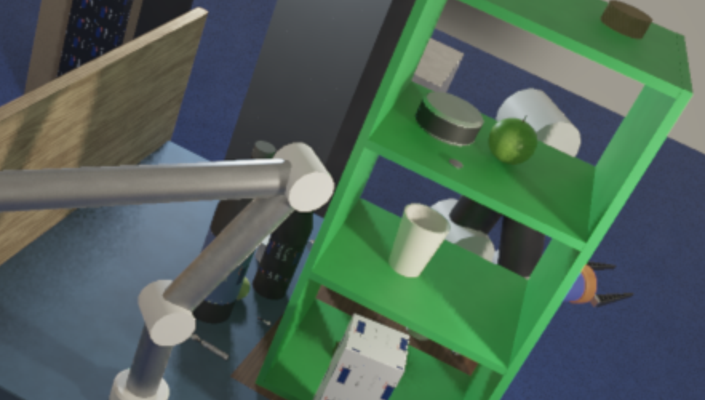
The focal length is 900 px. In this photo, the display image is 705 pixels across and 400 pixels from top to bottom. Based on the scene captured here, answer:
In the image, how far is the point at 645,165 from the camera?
40.13 inches

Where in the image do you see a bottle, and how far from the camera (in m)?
[283, 255], 1.435 m

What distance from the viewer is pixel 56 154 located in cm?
132.5

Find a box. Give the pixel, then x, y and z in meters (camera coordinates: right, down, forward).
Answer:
(352,396), at (0.000, 0.249, 1.145)

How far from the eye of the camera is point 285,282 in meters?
1.470

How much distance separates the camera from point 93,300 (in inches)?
52.13

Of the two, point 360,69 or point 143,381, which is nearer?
point 143,381

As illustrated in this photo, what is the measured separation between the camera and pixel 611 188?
3.593 ft

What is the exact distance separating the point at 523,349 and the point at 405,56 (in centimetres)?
40.0

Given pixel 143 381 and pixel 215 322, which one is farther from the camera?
pixel 215 322

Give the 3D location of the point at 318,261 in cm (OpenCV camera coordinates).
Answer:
(-4.6, 8.3, 122.3)

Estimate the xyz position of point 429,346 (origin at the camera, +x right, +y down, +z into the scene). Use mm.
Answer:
(130, 248, 1534)

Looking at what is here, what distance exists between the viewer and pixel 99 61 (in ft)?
4.433

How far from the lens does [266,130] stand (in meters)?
2.587

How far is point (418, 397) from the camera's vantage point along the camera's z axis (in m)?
1.393

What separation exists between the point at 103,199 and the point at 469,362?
793 millimetres

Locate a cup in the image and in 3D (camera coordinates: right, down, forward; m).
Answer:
(416, 239), at (0.086, 0.053, 1.233)

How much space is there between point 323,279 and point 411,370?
12.81 inches

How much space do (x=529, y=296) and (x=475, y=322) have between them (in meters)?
0.103
